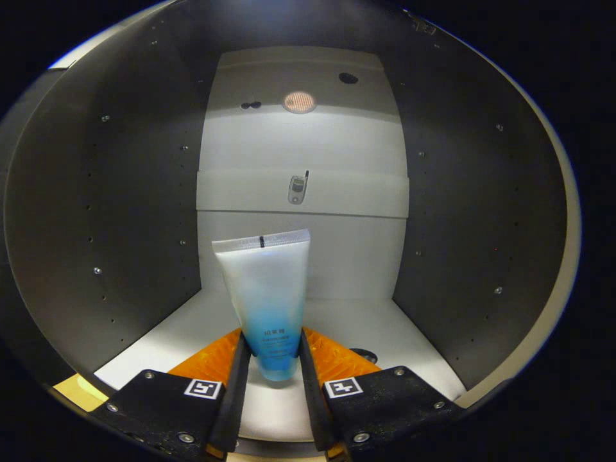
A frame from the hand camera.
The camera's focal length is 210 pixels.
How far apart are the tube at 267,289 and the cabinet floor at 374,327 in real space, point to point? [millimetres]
That's roughly 220 mm.
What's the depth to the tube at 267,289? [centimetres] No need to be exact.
It's about 9 cm away.
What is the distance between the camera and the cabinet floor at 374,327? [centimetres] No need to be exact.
I'd say 24 cm.
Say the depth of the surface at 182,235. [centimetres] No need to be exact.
26 cm.
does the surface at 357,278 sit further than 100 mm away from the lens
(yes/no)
Yes
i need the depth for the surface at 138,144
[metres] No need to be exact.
About 0.15 m.
